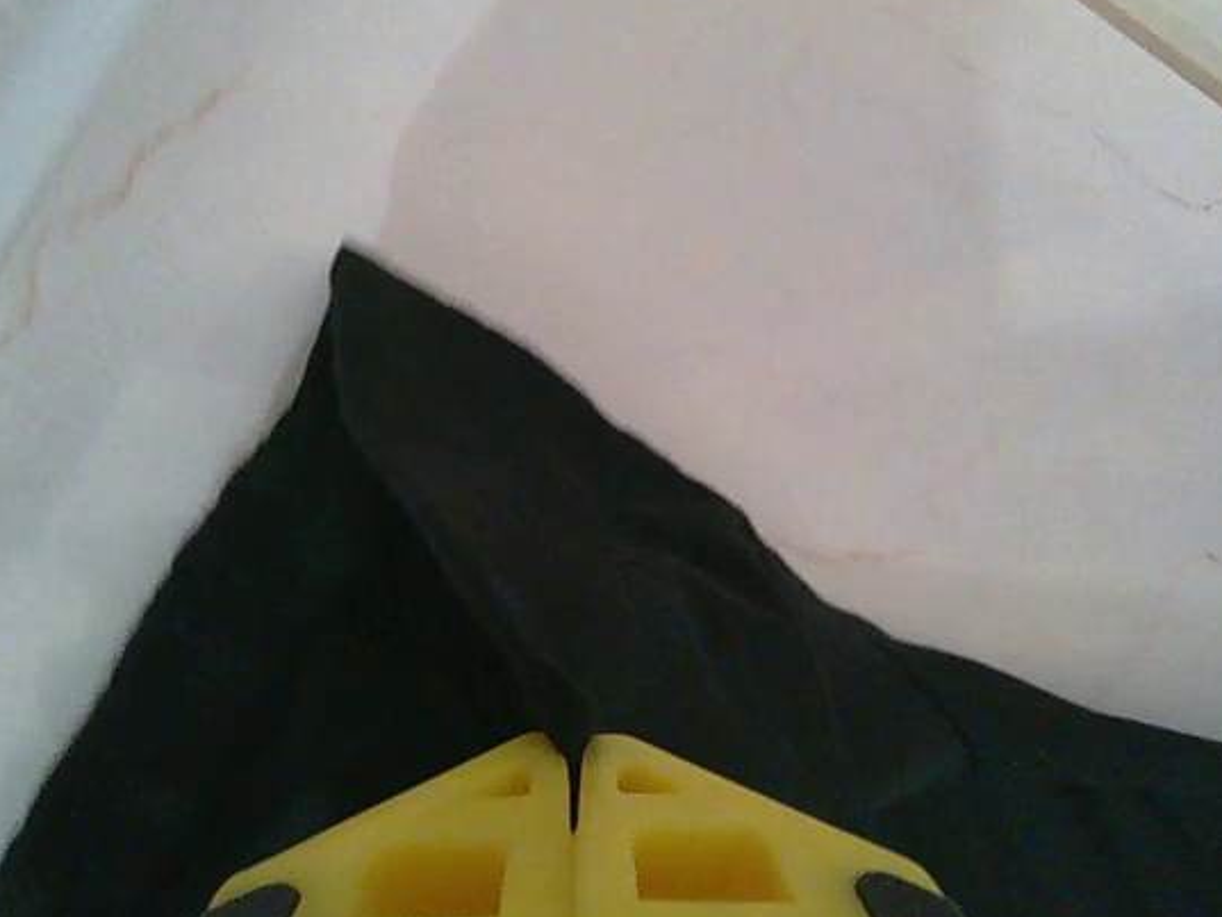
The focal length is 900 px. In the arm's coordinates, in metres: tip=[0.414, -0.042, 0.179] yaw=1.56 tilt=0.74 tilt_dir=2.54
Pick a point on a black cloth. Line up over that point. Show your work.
Black cloth: at (1104, 868)
Going straight down, the gripper lands at: (315, 672)
Error right in the image ≈ 0.293 m
Error up in the image ≈ -0.089 m
Image right, in the arm's axes = (cos(yaw), sin(yaw)) = (cos(1.56), sin(1.56)) = (0.011, 1.000)
Image up, in the arm's axes = (-sin(yaw), cos(yaw)) = (-1.000, 0.011)
Move = error right × image right + error up × image up = 0.293 × (0.011, 1.000) + (-0.089) × (-1.000, 0.011) = (0.092, 0.292) m
Goal = tip + move = (0.414, -0.042) + (0.092, 0.292) = (0.506, 0.250) m
Length of the move = √(0.092² + 0.292²) = 0.306 m
Already lined up (within 0.02 m)? 0.306 ≥ 0.02, so no
